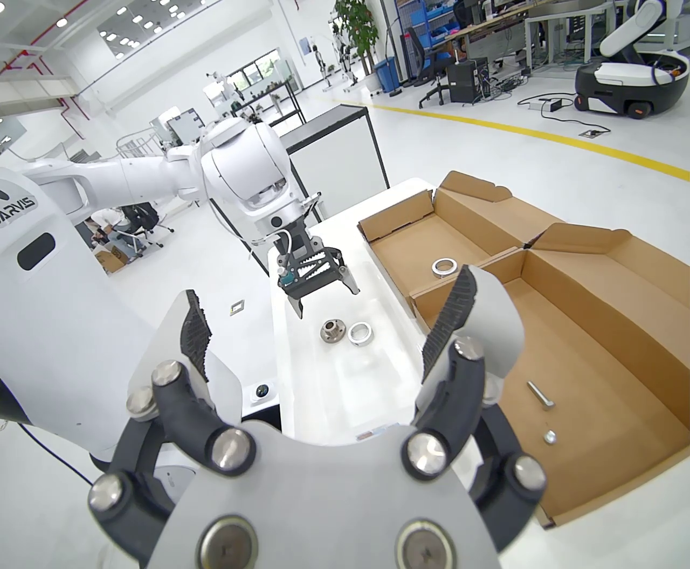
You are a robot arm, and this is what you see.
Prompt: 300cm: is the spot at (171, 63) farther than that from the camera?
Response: yes

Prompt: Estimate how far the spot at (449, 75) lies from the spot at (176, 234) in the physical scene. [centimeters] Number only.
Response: 440

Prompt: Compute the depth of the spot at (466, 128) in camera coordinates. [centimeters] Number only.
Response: 259

